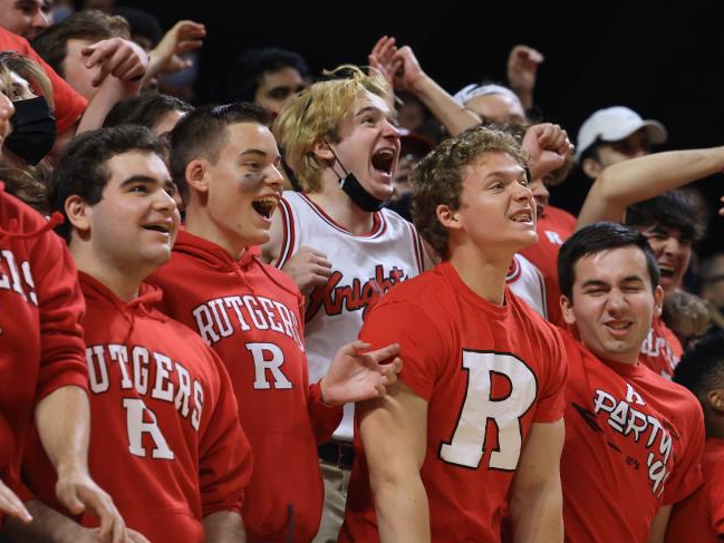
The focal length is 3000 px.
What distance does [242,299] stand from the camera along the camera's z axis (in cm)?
776

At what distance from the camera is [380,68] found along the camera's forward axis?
1085cm

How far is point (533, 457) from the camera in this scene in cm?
772

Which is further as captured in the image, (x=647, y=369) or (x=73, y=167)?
(x=647, y=369)

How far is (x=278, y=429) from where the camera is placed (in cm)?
747

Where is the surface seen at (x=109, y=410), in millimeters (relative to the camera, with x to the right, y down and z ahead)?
(-557, 308, 6625)

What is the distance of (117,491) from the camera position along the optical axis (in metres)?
6.49

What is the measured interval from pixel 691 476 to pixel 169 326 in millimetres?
2222

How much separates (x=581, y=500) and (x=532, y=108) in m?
4.73

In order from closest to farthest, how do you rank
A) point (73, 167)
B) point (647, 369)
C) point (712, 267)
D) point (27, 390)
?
point (27, 390)
point (73, 167)
point (647, 369)
point (712, 267)

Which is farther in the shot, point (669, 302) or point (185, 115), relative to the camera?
point (669, 302)

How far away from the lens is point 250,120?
27.4ft

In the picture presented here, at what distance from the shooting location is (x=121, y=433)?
659cm

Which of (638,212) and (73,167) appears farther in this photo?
(638,212)

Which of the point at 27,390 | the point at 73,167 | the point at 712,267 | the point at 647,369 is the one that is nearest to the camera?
the point at 27,390

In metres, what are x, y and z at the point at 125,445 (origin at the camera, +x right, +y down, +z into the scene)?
(-0.52, 0.38, 6.57)

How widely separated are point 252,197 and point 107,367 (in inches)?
56.7

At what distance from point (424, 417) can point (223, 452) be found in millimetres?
623

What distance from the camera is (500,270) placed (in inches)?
313

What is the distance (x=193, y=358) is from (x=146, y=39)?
5.93 m

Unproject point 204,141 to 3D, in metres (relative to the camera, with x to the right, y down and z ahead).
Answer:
(-0.43, -0.36, 8.29)

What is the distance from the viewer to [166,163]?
741 cm

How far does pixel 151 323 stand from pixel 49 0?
539 centimetres
